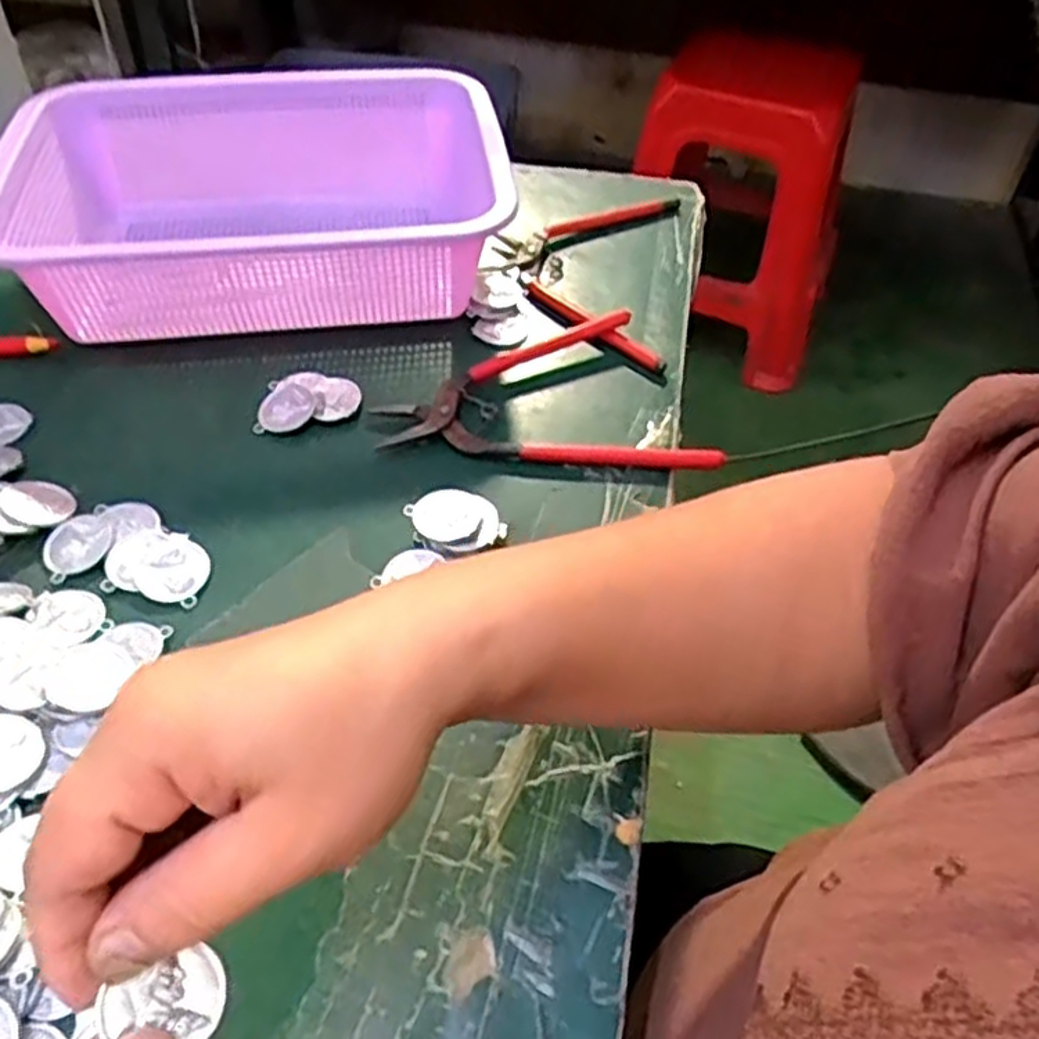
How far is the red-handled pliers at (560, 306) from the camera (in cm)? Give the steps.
Opposite edges: (495, 237), (663, 373)
True span across the line of sight ≈ 12.9 cm
Span in pixels = √((663 − 495)² + (373 − 237)²) = 216 px
Focal length ≈ 890 px
Depth = focal length × true span / span in pixels = 890 × 12.9 / 216 = 53.2 cm
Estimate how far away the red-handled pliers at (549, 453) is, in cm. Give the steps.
Opposite edges: (373, 410), (726, 460)
True span across the line of sight ≈ 18.2 cm
Span in pixels = √((726 − 373)² + (460 − 410)²) = 357 px
Depth = focal length × true span / span in pixels = 890 × 18.2 / 357 = 45.4 cm
